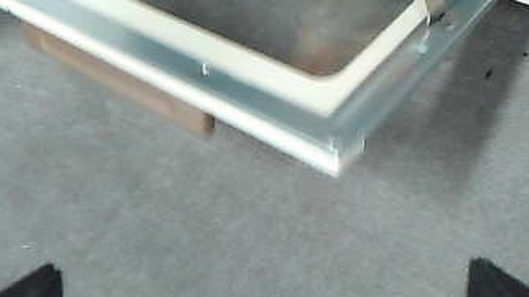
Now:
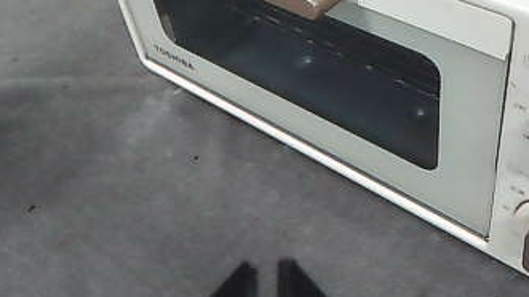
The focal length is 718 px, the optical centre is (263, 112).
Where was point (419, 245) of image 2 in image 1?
hidden
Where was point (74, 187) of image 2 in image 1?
hidden
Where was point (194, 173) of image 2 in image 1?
out of view
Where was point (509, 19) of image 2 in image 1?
out of view
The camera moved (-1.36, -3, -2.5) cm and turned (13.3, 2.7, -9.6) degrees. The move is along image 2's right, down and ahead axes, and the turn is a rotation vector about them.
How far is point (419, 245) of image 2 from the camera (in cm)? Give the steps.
Match in image 1: hidden, so can't triangulate
Depth ≈ 45.2 cm
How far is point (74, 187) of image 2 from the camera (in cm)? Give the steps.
Match in image 1: hidden, so can't triangulate
Depth ≈ 52.4 cm
